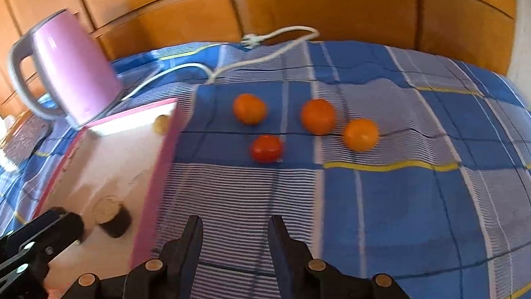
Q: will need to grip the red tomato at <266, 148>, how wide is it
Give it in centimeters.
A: 3.3cm.
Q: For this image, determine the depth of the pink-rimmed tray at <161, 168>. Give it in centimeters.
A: 22.4cm.
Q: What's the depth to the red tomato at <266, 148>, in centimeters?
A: 21.5cm.
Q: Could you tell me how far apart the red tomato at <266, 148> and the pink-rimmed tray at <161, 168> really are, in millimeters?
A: 107mm.
